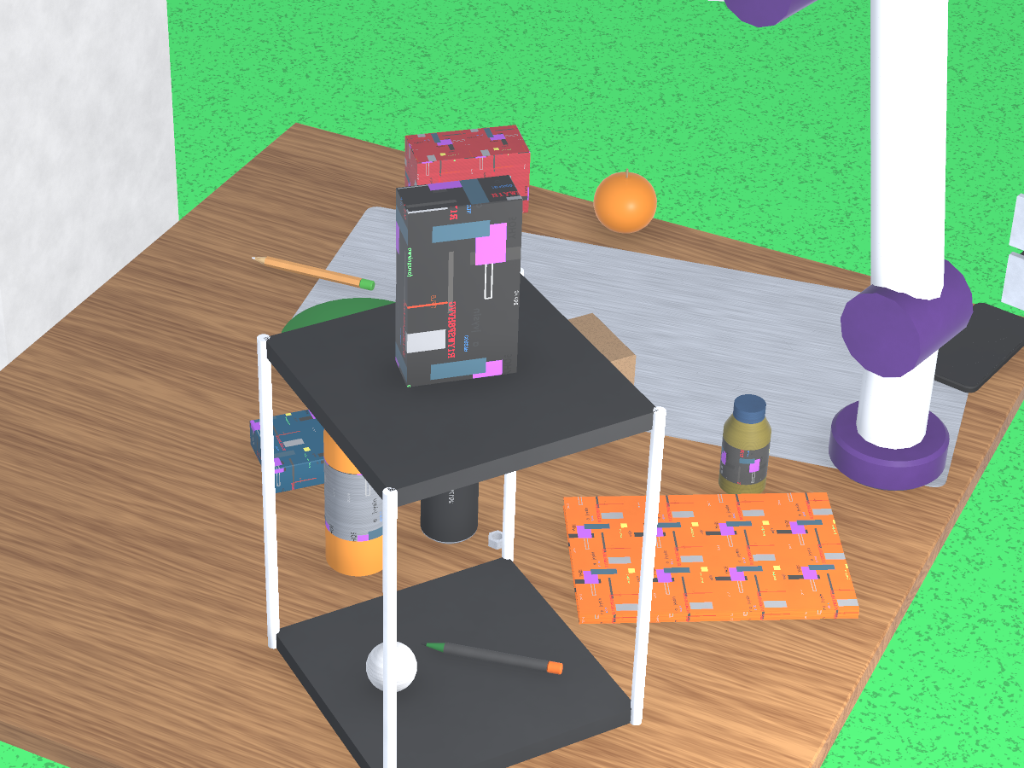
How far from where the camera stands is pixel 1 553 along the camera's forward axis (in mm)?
2233

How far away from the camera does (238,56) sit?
497.8cm

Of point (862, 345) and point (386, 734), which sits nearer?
point (386, 734)

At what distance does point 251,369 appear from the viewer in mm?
2488

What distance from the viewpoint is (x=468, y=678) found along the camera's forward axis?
208.6cm

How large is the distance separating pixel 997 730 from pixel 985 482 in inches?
22.63

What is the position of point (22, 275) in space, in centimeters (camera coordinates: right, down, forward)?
(-75.9, -16.9, 381.3)

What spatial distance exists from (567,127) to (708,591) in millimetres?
2663

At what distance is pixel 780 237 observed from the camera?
14.613 feet

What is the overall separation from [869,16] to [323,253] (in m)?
2.786

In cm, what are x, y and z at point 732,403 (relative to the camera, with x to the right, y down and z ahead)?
(22.1, 1.9, 245.9)

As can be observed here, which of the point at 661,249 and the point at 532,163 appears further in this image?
the point at 532,163

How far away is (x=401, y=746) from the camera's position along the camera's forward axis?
201.6 centimetres

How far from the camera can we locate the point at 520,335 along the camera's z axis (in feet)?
6.466

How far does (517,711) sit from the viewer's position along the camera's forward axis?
2.054 meters

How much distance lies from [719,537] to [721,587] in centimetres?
7.3

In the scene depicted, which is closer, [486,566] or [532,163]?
[486,566]
